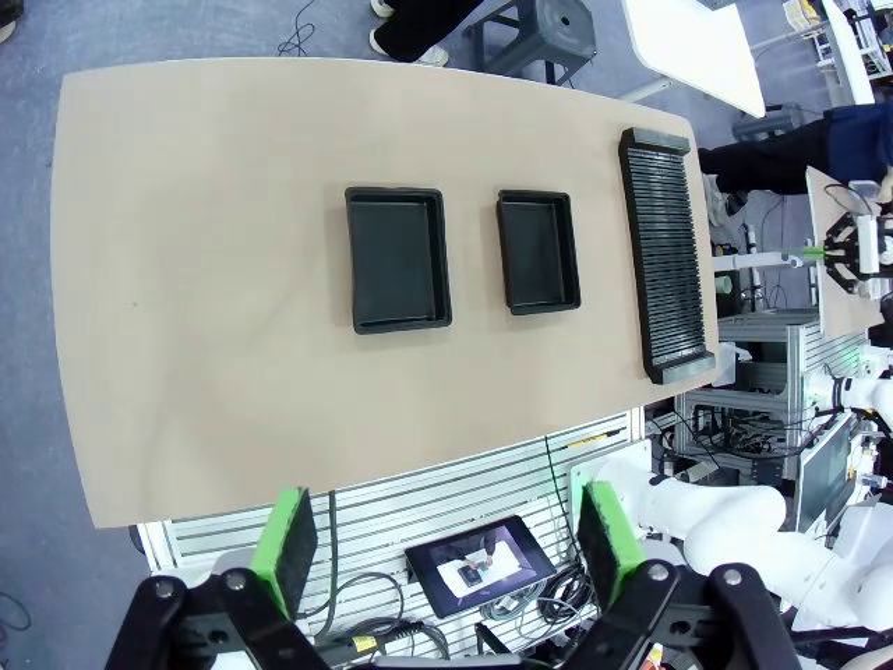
Q: Please, the length of the tray at pixel <395, 224>?
A. 55.6 centimeters
B. 18.9 centimeters
C. 32.5 centimeters
A: B. 18.9 centimeters
Q: How far away does the tray at pixel <395, 224> sit from the point where this was shot?
A. 106.6 centimeters
B. 43.2 centimeters
C. 67.9 centimeters
A: C. 67.9 centimeters
Q: Between the tray at pixel <395, 224> and the small tablet at pixel <469, 568>, how far is it?
A. 89.2 centimeters
B. 59.6 centimeters
A: B. 59.6 centimeters
